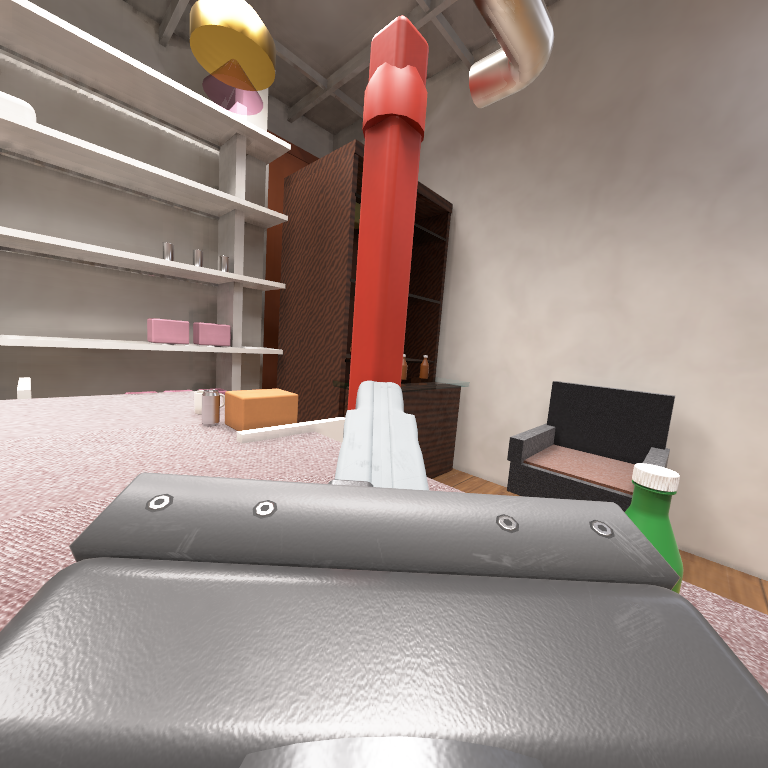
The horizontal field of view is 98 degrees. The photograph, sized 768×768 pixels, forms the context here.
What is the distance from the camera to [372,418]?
126mm

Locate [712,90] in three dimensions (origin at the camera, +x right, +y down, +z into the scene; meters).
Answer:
(1.826, -1.631, 1.838)

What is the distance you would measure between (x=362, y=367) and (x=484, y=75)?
18.1 cm

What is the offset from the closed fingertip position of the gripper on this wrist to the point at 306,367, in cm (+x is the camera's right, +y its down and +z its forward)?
(-60.4, -13.7, 242.4)

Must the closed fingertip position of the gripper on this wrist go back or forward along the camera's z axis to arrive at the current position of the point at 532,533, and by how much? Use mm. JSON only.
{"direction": "back", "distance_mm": 96}

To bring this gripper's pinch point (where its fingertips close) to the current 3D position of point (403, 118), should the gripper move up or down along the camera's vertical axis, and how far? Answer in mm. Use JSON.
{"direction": "up", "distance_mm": 150}

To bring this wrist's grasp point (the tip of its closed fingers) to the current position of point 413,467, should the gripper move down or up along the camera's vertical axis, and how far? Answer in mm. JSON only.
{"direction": "down", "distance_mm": 18}

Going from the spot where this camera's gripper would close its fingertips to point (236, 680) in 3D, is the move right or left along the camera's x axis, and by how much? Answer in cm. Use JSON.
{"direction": "left", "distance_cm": 1.6}

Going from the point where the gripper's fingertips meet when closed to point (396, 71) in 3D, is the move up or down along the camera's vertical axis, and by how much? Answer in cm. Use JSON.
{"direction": "up", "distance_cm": 17.0}

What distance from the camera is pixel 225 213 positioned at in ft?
8.357

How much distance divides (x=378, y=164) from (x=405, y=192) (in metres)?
0.020

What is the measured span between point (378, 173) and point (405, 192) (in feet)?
0.058

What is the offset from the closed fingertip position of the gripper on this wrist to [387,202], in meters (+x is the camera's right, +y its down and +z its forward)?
(0.004, -0.107, 0.017)

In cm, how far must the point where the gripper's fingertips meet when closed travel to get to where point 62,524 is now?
72.4

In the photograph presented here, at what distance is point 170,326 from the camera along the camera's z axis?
7.267 ft

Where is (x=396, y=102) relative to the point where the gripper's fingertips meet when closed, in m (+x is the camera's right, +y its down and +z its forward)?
(0.009, -0.155, 0.009)

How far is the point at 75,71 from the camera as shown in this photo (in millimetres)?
1908

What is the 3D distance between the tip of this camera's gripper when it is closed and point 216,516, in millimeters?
105

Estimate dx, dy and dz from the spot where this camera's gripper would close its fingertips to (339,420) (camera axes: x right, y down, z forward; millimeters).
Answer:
(-178, 140, 1175)

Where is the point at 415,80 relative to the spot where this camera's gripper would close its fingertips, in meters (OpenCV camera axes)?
(0.019, -0.168, 0.011)
